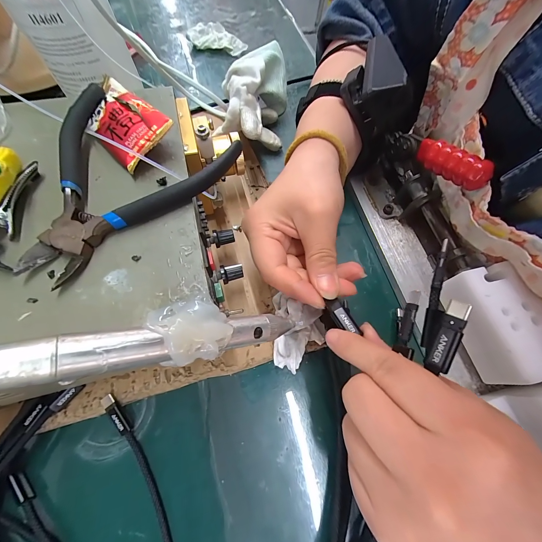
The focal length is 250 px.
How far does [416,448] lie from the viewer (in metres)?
0.086

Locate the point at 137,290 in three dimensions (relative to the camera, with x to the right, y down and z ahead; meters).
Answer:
(-0.063, 0.009, 0.118)

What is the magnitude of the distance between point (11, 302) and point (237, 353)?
128mm

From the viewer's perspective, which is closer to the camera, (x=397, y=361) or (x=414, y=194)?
(x=397, y=361)

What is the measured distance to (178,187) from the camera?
5.26 inches

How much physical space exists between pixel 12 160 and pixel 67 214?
1.69 inches

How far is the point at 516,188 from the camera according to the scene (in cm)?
16.2

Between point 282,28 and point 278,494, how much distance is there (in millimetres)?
563

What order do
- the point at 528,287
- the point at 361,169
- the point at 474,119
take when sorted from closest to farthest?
the point at 528,287
the point at 474,119
the point at 361,169

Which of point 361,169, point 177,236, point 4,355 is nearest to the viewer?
point 4,355

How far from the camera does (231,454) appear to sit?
0.554 ft

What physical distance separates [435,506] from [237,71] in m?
0.339

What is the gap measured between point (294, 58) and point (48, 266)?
40.5 centimetres

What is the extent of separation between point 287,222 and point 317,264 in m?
0.034

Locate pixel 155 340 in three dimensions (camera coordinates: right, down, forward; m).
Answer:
(-0.045, 0.027, 0.096)

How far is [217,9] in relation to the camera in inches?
15.75

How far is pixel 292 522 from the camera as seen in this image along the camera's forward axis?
0.507ft

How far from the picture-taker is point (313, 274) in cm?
15.1

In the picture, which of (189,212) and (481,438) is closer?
(481,438)

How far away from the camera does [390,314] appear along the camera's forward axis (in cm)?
20.9

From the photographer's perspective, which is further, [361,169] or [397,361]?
[361,169]

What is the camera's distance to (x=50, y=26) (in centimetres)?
20.5

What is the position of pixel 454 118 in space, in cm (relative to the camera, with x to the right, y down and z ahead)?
(15.0, -12.5, 20.0)
